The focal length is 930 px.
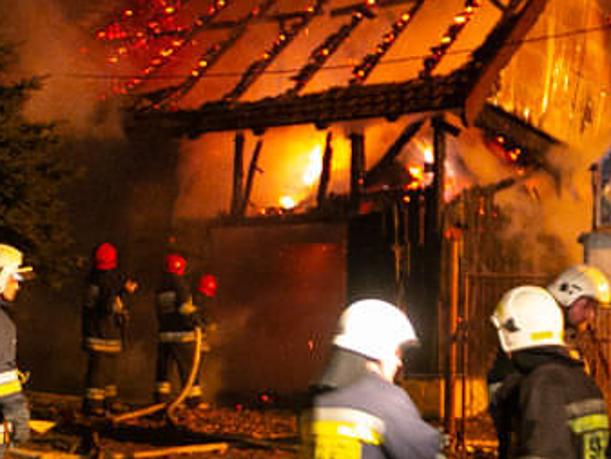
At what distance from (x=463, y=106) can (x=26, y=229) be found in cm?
642

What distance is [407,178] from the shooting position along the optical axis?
1469 cm

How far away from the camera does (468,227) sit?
14.1 metres

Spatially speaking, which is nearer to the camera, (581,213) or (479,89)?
(479,89)

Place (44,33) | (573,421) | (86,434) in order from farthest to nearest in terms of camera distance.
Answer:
(44,33)
(86,434)
(573,421)

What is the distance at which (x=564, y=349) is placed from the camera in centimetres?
383

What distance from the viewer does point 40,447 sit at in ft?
31.4

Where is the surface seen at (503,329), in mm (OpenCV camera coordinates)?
(817, 412, 3923)

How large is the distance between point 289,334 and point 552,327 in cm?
1167

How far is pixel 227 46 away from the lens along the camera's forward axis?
17607 mm

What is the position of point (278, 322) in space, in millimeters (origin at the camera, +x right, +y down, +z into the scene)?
(-466, 1528, 15508)

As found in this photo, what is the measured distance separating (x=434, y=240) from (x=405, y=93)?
225 centimetres

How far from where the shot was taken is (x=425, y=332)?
13927mm

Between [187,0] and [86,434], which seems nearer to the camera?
[86,434]

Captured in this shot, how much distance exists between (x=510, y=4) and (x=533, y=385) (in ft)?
43.5

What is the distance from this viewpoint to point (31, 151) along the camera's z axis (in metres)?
12.3

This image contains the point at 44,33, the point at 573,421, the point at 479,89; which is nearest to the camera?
the point at 573,421

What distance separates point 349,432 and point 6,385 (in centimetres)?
265

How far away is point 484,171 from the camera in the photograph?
1538 centimetres

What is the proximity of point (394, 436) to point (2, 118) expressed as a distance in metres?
9.93

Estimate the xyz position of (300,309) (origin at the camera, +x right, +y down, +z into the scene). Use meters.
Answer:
(-0.10, 1.30, 15.37)

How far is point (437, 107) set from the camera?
1374 centimetres

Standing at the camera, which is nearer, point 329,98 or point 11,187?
point 11,187
